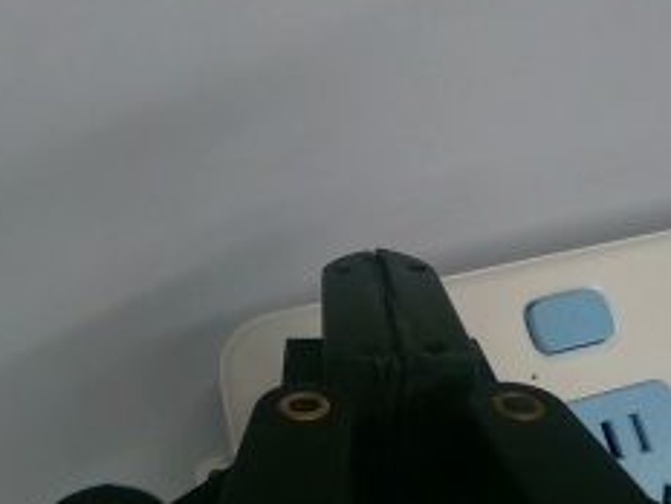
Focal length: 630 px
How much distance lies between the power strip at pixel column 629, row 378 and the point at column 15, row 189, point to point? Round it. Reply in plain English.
I'd say 6 inches.
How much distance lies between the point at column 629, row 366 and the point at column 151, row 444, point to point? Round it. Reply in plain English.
I'd say 4 inches.
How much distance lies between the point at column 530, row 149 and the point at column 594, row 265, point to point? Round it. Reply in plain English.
I'd say 2 inches.
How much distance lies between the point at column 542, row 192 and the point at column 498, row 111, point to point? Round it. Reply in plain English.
I'd say 1 inch.
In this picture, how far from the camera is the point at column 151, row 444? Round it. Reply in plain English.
About 6 inches.
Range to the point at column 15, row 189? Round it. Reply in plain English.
Roughly 6 inches.
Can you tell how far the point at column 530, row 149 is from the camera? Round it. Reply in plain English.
It's roughly 7 inches from the lens.
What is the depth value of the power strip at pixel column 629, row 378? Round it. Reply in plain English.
Close to 5 inches.
